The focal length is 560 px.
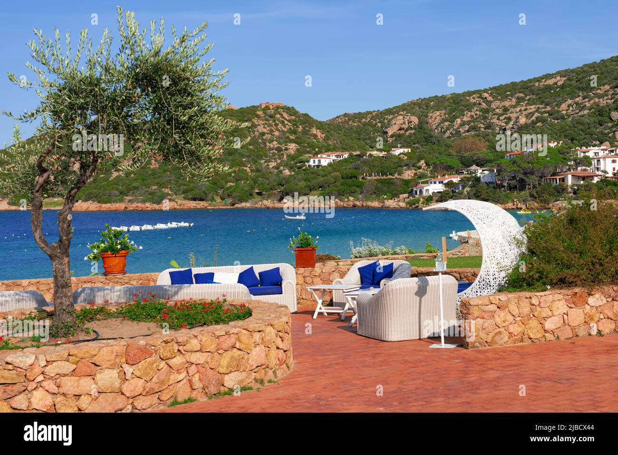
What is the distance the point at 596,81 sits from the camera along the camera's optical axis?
77.5 meters

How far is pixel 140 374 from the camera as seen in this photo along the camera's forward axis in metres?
5.27

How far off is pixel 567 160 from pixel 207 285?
67938mm

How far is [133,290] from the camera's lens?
9125 millimetres

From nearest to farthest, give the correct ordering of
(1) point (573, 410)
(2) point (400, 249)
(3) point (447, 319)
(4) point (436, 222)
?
1. (1) point (573, 410)
2. (3) point (447, 319)
3. (2) point (400, 249)
4. (4) point (436, 222)

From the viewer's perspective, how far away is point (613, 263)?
796cm

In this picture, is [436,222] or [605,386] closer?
[605,386]

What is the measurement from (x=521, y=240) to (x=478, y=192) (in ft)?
188

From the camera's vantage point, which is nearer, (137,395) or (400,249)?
(137,395)

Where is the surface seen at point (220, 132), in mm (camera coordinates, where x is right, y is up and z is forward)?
(-1091, 1167, 6883)

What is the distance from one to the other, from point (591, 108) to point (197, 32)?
263 ft

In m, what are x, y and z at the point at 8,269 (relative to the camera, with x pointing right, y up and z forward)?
(-19.24, -2.67, 35.84)

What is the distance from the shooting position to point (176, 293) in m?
9.06

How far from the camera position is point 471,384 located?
18.5 feet

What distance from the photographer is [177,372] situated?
548cm

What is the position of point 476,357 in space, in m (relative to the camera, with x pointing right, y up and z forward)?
(2.04, -1.58, 6.82)

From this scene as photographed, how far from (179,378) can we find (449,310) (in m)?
4.34

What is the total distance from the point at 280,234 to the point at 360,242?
1416 cm

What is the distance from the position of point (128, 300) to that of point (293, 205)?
213 feet

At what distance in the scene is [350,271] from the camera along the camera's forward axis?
11344mm

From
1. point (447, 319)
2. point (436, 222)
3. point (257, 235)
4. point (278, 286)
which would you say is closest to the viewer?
point (447, 319)

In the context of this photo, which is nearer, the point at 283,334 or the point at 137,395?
the point at 137,395

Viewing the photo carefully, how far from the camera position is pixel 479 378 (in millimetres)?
5867
